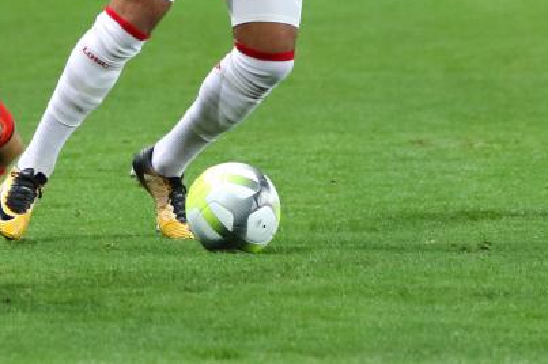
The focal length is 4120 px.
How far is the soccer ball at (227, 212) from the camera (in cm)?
1292.2
